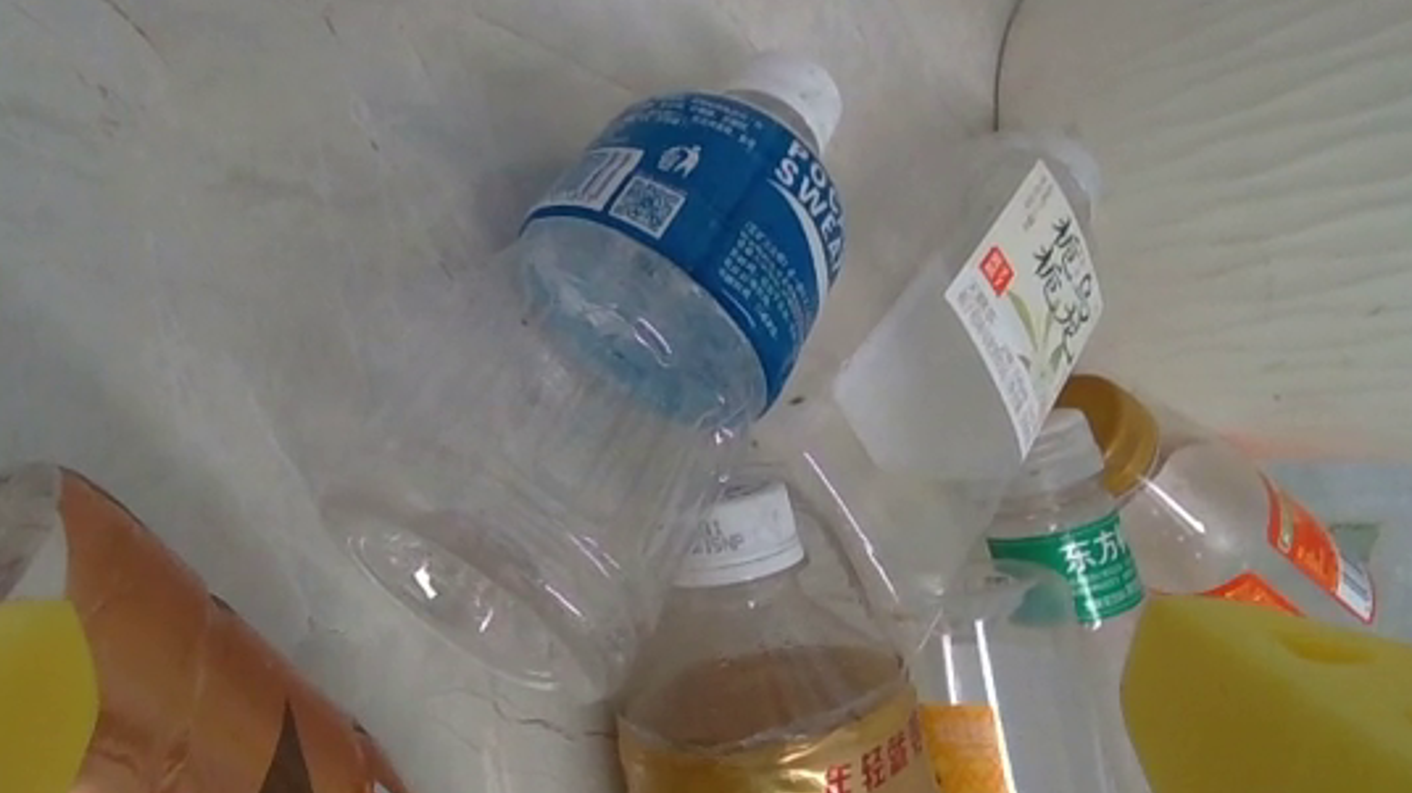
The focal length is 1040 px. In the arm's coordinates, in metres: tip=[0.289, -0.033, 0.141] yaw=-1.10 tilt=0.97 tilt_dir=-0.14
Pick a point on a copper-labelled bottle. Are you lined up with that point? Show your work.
Copper-labelled bottle: at (169, 717)
Going straight down, the gripper lands at: (269, 623)
Error right in the picture ≈ -0.017 m
Error up in the picture ≈ -0.011 m
Picture right, in the arm's axes = (cos(yaw), sin(yaw)) = (cos(-1.10), sin(-1.10)) = (0.454, -0.891)
Picture up, in the arm's axes = (-sin(yaw), cos(yaw)) = (0.891, 0.454)
Move = error right × picture right + error up × picture up = -0.017 × (0.454, -0.891) + (-0.011) × (0.891, 0.454) = (-0.018, 0.010) m
New position = tip + move = (0.289, -0.033) + (-0.018, 0.010) = (0.271, -0.023) m
Distance to move = √((-0.018)² + 0.010²) = 0.021 m
Lined up (within 0.02 m)? 0.021 ≥ 0.02, so no
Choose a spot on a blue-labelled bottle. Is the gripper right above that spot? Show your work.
Blue-labelled bottle: at (680, 246)
Going straight down, the gripper lands at: (269, 623)
Error right in the picture ≈ 0.072 m
Error up in the picture ≈ 0.067 m
Picture right, in the arm's axes = (cos(yaw), sin(yaw)) = (cos(-1.10), sin(-1.10)) = (0.454, -0.891)
Picture up, in the arm's axes = (-sin(yaw), cos(yaw)) = (0.891, 0.454)
Move = error right × picture right + error up × picture up = 0.072 × (0.454, -0.891) + 0.067 × (0.891, 0.454) = (0.092, -0.034) m
New position = tip + move = (0.289, -0.033) + (0.092, -0.034) = (0.381, -0.067) m
Distance to move = √(0.092² + (-0.034)²) = 0.098 m
Lined up (within 0.02 m)? 0.098 ≥ 0.02, so no
